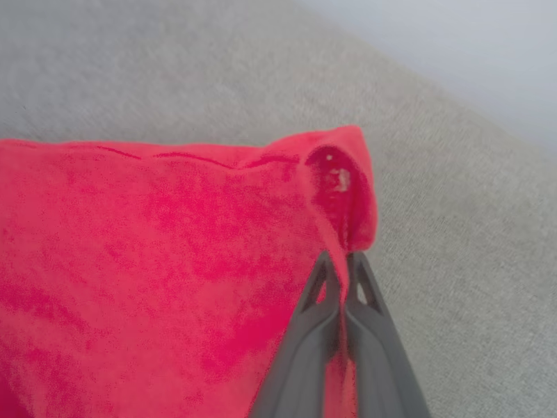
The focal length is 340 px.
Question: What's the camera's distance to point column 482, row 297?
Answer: The camera is 20.0 cm from point column 482, row 297.

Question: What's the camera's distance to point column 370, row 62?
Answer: The camera is 25.7 cm from point column 370, row 62.

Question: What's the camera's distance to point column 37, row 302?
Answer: The camera is 20.0 cm from point column 37, row 302.

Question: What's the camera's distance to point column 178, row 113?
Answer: The camera is 25.1 cm from point column 178, row 113.

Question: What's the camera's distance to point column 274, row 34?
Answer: The camera is 26.9 cm from point column 274, row 34.

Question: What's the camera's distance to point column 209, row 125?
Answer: The camera is 24.6 cm from point column 209, row 125.

